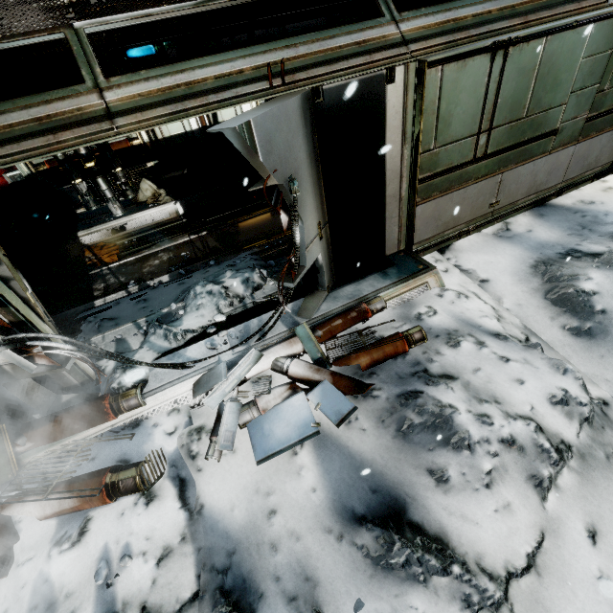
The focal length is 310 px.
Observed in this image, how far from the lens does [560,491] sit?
2857 millimetres

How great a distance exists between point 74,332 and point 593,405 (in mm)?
8175

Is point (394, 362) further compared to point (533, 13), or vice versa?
point (533, 13)

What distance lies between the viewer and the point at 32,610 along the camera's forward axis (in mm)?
2637

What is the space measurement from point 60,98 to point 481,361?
530 centimetres

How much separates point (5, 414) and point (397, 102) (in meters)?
6.70

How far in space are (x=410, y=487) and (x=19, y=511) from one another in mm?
4052

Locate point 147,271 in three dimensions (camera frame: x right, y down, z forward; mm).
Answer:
(-3841, -842, 7383)

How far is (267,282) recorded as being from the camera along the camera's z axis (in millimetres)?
5434

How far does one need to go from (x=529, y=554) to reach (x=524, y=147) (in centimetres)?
570

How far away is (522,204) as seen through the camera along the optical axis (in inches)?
236

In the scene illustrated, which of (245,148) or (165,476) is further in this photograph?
(165,476)

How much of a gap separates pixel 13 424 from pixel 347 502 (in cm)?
438

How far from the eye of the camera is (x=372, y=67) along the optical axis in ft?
12.3

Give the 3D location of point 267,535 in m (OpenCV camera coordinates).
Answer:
(-0.38, 2.24, 2.99)

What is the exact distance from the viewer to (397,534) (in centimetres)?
261

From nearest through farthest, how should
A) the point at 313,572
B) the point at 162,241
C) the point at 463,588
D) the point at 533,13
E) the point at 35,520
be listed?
the point at 463,588, the point at 313,572, the point at 35,520, the point at 533,13, the point at 162,241

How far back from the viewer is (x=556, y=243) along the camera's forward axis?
5305 millimetres

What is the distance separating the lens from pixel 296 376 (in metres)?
3.97

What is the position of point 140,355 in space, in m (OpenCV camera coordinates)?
(-2.45, 0.73, 4.51)

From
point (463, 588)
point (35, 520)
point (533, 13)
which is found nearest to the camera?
point (463, 588)

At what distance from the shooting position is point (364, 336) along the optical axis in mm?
4211

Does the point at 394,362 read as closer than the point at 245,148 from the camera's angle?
No
